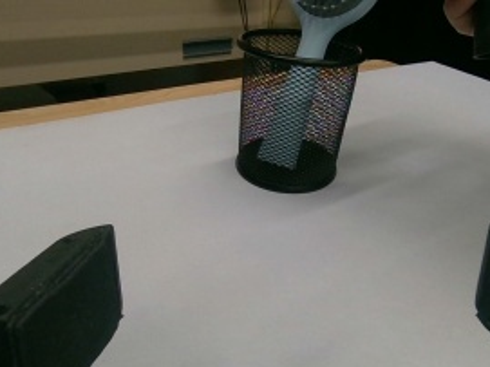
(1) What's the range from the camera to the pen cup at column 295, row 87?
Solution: 0.25 meters.
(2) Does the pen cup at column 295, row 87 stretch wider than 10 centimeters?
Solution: Nope.
